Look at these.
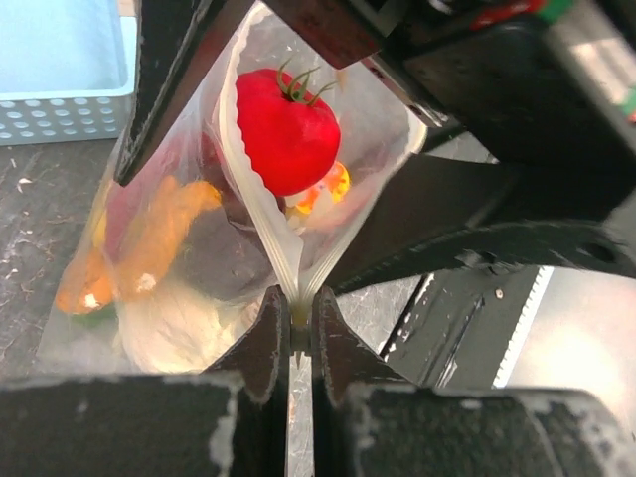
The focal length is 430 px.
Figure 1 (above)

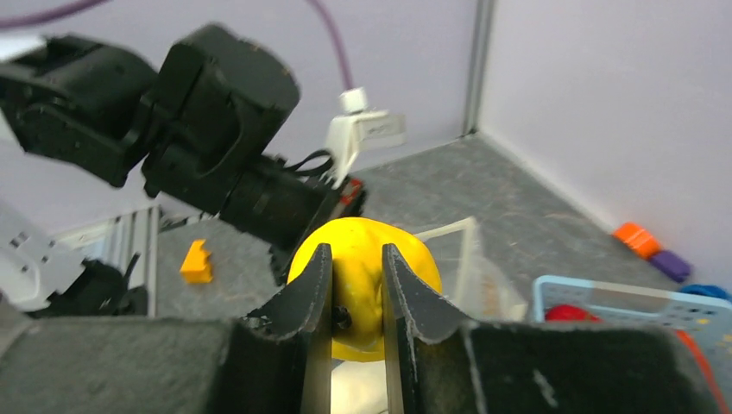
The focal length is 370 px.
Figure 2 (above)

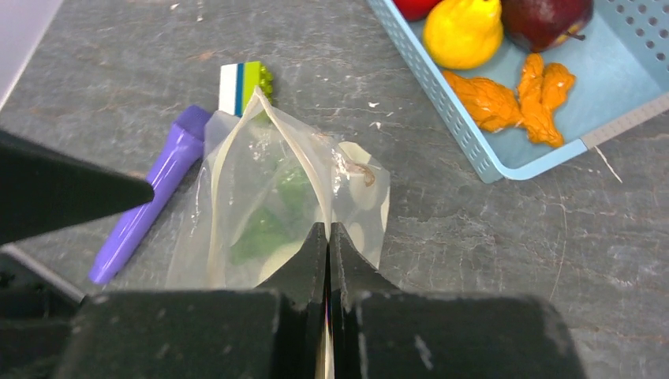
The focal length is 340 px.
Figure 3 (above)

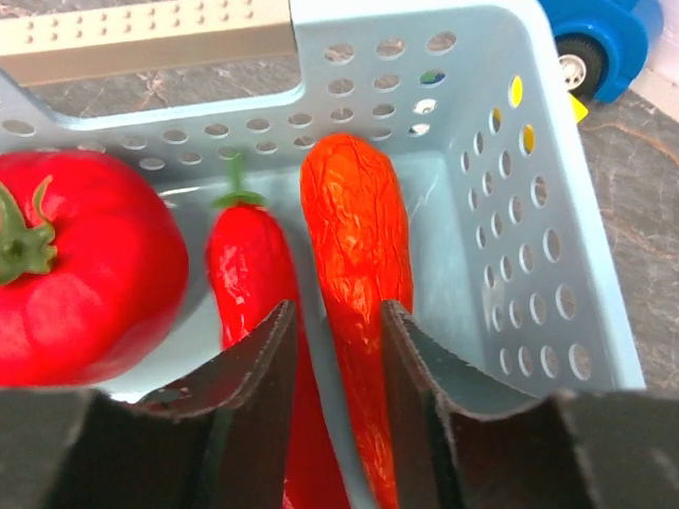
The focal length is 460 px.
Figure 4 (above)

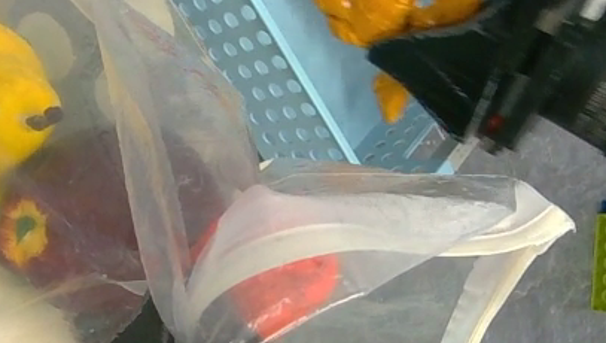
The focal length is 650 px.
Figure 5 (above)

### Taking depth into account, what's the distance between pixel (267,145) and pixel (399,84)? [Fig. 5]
8.4 cm

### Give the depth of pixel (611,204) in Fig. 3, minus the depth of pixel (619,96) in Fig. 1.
24.7 cm

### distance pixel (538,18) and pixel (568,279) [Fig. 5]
42.4 cm

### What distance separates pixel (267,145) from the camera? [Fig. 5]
39.0 cm

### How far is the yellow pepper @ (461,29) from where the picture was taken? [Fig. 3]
31.2 cm

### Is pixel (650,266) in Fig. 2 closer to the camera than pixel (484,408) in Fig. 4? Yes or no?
No

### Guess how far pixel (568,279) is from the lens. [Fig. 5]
65.2 cm

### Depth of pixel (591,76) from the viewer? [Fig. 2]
59.0 cm

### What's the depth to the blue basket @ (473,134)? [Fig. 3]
27.8 cm

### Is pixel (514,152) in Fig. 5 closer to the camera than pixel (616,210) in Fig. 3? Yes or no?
No

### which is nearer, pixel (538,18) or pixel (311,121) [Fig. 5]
Pixel (538,18)

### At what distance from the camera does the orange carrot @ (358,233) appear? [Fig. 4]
15.2 cm

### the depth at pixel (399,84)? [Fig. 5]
38.6 cm

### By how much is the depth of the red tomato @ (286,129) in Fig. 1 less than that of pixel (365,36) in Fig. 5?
16.2 cm

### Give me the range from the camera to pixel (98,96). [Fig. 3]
46.3 cm

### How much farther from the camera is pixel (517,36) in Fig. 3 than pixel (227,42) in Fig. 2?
12.3 cm

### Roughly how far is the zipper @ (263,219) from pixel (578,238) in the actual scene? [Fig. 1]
9.2 cm

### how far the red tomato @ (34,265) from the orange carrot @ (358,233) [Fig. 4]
9.3 cm

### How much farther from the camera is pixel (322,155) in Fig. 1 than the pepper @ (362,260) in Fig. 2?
10.9 cm

